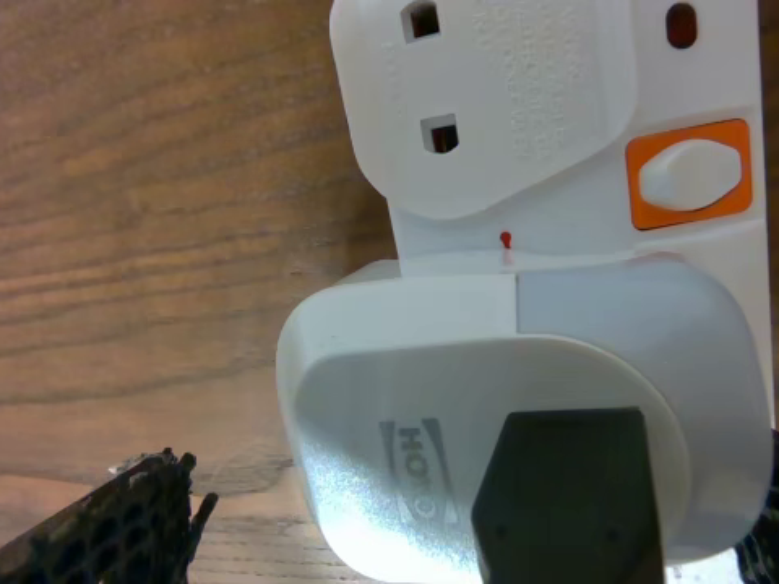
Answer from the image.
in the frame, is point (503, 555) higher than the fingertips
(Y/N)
N
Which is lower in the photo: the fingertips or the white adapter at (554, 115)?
the fingertips
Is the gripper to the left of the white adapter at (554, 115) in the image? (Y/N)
Y
